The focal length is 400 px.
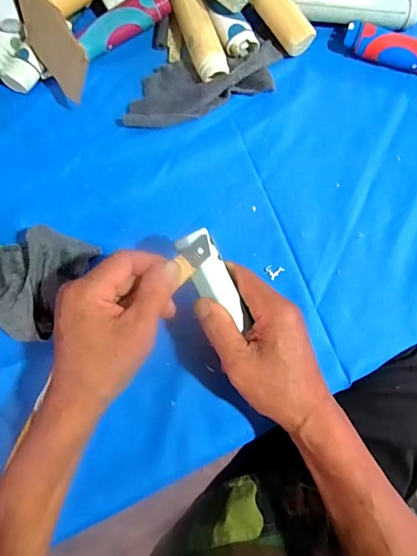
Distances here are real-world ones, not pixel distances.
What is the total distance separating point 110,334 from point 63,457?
0.092 meters

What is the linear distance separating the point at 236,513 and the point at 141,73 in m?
0.455

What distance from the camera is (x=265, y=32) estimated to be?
0.430 meters

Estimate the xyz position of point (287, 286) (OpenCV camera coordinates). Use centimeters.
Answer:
(7.7, 0.7, 37.9)

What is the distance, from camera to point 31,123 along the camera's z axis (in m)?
0.427

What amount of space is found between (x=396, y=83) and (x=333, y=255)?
0.210 m

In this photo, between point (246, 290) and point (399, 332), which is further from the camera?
point (399, 332)

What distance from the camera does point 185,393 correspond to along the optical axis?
0.360 m

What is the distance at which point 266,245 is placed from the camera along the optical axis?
1.272 feet

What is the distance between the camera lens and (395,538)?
26.4 centimetres

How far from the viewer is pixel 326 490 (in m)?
0.288

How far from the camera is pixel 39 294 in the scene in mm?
357

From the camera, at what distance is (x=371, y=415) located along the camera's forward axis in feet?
1.172

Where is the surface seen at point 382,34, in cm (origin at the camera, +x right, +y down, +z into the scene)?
(18.5, -25.8, 40.3)

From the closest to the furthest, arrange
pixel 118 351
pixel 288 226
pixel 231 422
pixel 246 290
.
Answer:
pixel 118 351 < pixel 246 290 < pixel 231 422 < pixel 288 226

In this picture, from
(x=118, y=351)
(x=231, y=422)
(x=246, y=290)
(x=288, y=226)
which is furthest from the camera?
(x=288, y=226)

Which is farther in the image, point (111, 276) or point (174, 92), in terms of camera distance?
point (174, 92)

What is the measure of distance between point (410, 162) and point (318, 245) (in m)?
0.135

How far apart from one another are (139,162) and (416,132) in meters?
0.295

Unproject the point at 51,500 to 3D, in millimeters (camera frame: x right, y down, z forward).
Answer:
(-109, 155, 287)

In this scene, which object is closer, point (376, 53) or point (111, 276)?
point (111, 276)

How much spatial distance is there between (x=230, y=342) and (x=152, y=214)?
17.1 centimetres

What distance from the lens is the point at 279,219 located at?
1.287 ft
